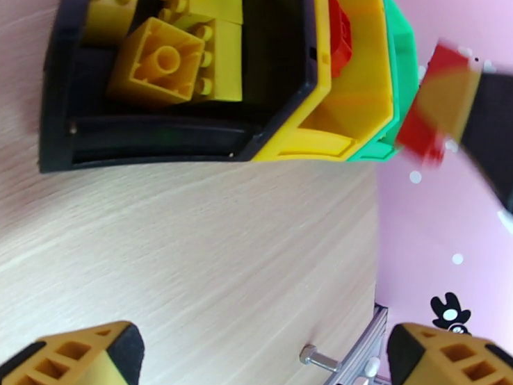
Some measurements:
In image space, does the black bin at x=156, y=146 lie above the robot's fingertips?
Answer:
Yes.
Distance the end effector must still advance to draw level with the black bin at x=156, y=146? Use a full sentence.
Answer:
In the pointing direction, the distance still to close between the jaws and the black bin at x=156, y=146 is 0.063 m.
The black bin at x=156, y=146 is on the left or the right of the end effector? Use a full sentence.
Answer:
Aligning the TCP with the black bin at x=156, y=146 requires a shift to the left.
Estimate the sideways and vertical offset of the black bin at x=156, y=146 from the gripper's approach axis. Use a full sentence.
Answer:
The alignment correction needed for the black bin at x=156, y=146 in the gripper frame is 0.049 m left and 0.049 m up.
